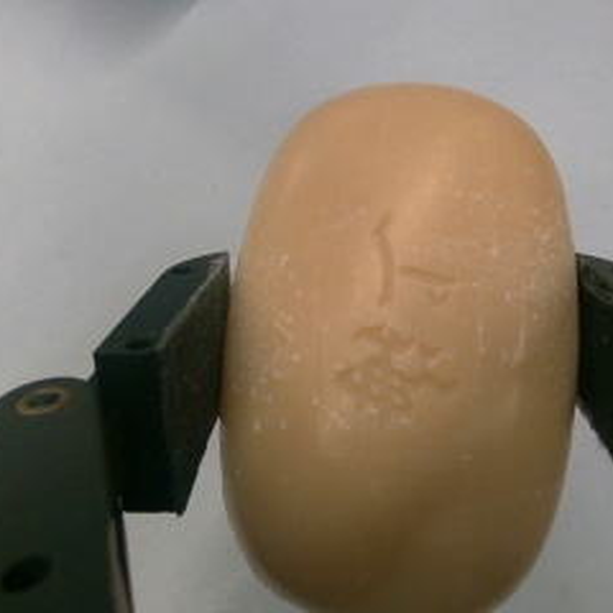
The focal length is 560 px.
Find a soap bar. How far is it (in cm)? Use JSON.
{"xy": [402, 335], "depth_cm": 8.0}
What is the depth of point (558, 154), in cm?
18.5
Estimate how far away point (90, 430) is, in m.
0.066
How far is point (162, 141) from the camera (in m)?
0.190
